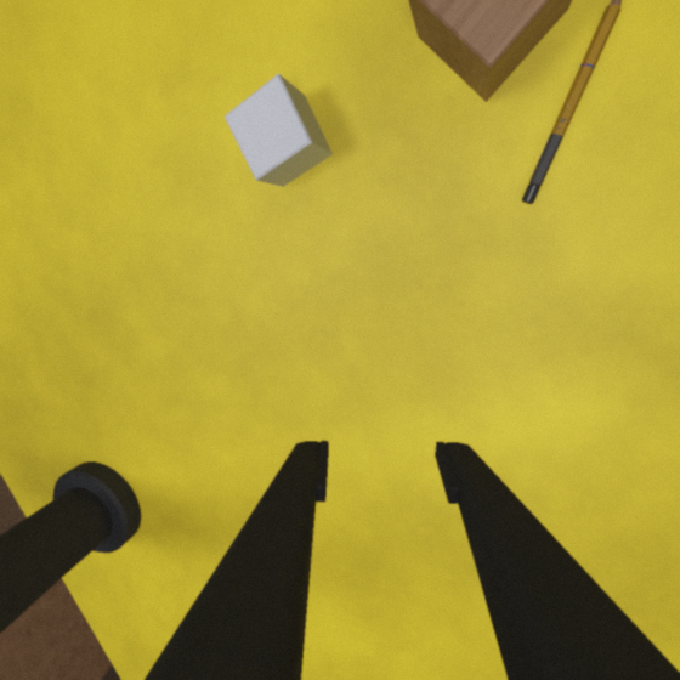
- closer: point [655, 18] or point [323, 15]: Point [655, 18]
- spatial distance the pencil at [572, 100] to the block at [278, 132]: 15.5 cm
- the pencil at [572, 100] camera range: 20.9 cm
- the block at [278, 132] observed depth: 22.5 cm
